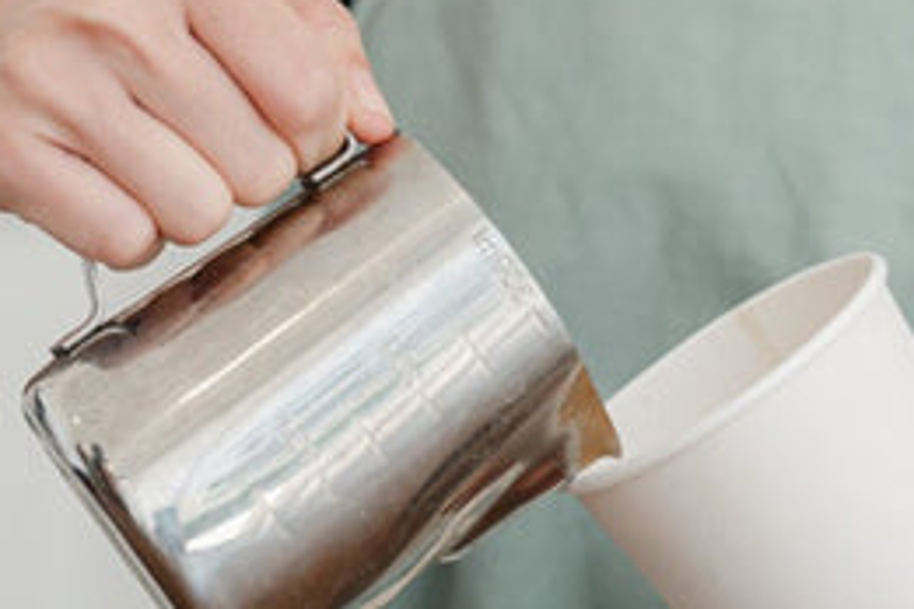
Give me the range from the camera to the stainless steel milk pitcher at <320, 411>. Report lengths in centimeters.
Depth: 76.4 cm.

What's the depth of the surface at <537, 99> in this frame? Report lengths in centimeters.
Roughly 100.0 cm.

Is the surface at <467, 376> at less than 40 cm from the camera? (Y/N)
N.

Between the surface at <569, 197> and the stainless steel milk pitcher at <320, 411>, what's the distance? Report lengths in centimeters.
Looks like 24.0 cm.

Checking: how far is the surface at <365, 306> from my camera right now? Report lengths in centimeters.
Looks like 77.0 cm.

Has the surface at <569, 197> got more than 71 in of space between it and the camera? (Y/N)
N.

